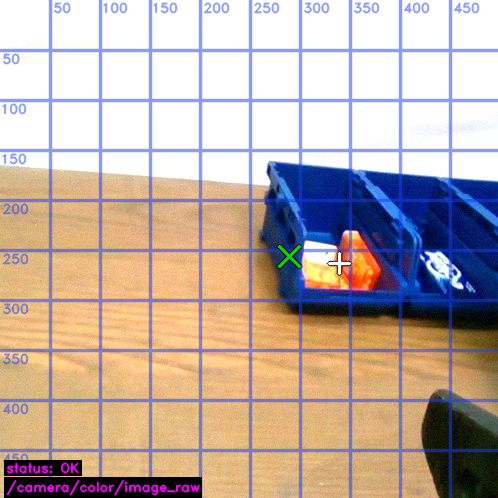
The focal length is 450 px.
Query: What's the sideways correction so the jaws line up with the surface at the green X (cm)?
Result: 6.2 cm right
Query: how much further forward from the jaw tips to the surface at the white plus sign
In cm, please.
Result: Roughly 30.7 cm
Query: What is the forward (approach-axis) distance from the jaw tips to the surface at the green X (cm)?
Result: Roughly 28.4 cm
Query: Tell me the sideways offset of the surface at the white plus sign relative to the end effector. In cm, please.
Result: 11.3 cm right
